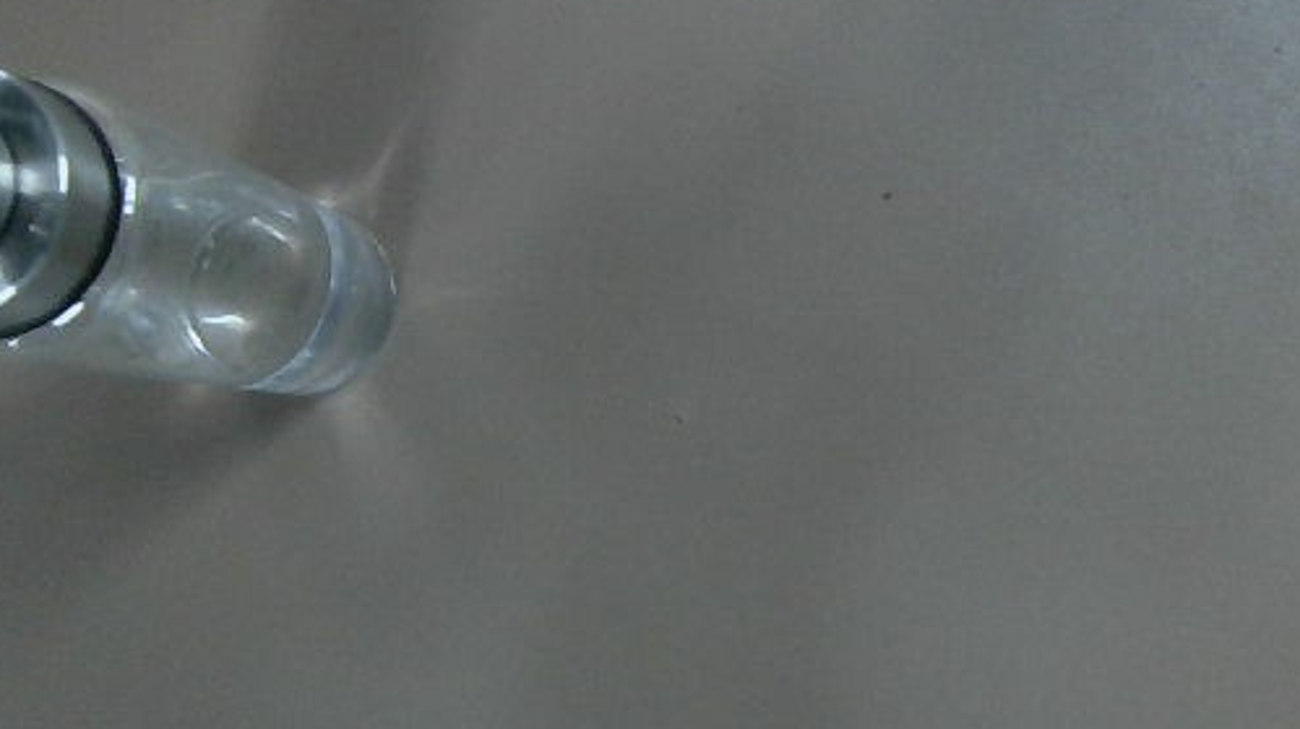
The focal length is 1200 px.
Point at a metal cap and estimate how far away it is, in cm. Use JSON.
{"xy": [29, 186], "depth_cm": 21.8}
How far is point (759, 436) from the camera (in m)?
0.374
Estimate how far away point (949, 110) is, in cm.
37.7
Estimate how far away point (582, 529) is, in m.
0.375
